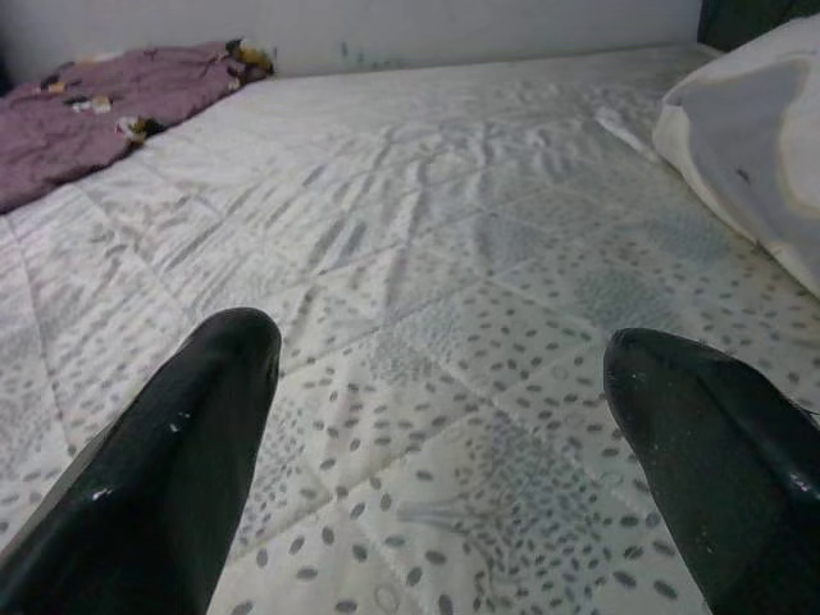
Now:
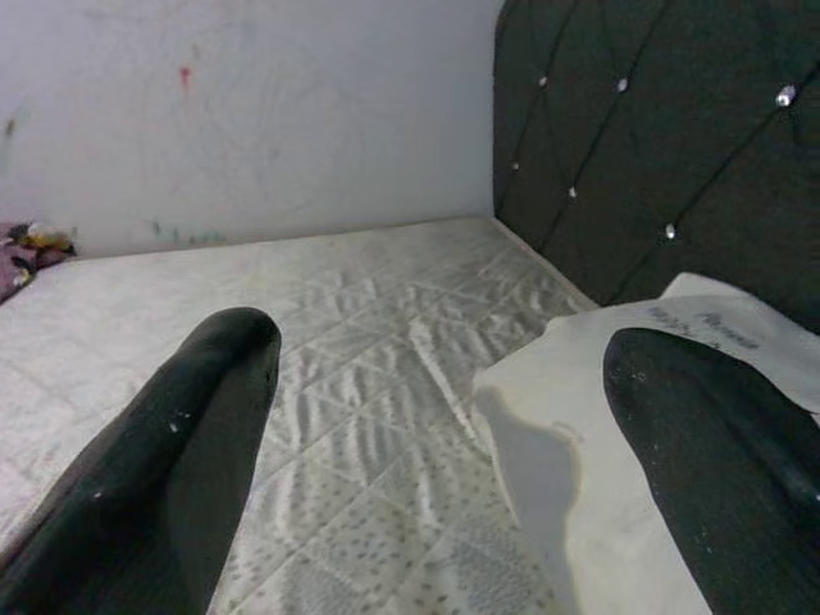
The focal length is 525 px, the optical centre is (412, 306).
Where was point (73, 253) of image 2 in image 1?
[272, 72]
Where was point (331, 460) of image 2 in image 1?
[518, 173]
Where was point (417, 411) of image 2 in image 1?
[605, 153]
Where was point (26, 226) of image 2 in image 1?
[238, 40]
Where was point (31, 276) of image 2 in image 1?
[240, 85]
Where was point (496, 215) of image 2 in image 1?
[701, 40]
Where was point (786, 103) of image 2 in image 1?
out of view
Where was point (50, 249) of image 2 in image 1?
[255, 66]
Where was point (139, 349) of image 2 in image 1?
[334, 118]
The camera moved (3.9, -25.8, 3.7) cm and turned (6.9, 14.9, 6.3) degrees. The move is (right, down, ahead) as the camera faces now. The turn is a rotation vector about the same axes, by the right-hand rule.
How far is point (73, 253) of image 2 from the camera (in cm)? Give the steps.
In image 1: (272, 72)
Lens distortion: small
Corrected for the turn = (272, 72) rotated by (-6.9, -14.9, -6.3) degrees = (97, 148)
Disparity in y = 148 − 253 = -105 px
Pixels from centre = 148 − 306 = -158 px
Depth = (focal length × move down − pixels from centre × move ahead) / disparity = (525 × (-25.8) − (-158) × 3.7) / (-105) = (-13545 − (-584.6)) / (-105) = -12960.4 / (-105) = 123.4 cm
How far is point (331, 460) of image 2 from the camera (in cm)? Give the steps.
In image 1: (518, 173)
Lens distortion: small
Corrected for the turn = (518, 173) rotated by (-6.9, -14.9, -6.3) degrees = (368, 237)
Disparity in y = 237 − 460 = -223 px
Pixels from centre = 237 − 306 = -69 px
Depth = (focal length × move down − pixels from centre × move ahead) / disparity = (525 × (-25.8) − (-69) × 3.7) / (-223) = (-13545 − (-255.3)) / (-223) = -13289.7 / (-223) = 59.6 cm
